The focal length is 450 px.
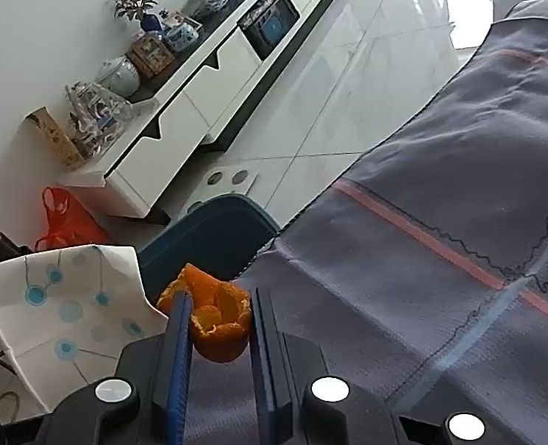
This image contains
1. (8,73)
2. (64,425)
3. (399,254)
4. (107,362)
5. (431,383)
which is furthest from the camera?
(8,73)

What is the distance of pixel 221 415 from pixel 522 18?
320 mm

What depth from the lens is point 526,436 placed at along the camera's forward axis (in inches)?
4.71

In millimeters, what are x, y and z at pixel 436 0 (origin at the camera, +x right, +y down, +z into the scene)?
(847, -1081, 1964)

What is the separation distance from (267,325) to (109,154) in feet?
5.386

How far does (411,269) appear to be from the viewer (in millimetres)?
200

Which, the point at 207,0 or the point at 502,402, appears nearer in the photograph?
the point at 502,402

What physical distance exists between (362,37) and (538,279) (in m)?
2.141

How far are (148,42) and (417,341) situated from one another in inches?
76.63

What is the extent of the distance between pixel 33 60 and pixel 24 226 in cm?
69.8

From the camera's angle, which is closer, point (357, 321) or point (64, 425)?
point (64, 425)

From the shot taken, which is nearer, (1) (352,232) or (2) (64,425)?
(2) (64,425)

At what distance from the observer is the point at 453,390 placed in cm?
14.4

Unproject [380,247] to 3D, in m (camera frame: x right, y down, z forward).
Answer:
(0.052, 0.013, 0.217)

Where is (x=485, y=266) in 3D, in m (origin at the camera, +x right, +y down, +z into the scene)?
(0.093, 0.020, 0.182)

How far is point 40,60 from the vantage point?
161.7cm

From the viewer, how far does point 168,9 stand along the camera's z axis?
6.766 ft

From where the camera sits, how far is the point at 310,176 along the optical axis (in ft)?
5.056

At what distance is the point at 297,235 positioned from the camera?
0.251m

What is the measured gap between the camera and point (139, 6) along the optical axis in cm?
187.5

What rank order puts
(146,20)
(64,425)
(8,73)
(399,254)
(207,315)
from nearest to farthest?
(64,425), (207,315), (399,254), (8,73), (146,20)

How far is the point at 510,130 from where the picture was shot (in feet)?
0.679

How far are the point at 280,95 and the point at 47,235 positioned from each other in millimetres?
1211
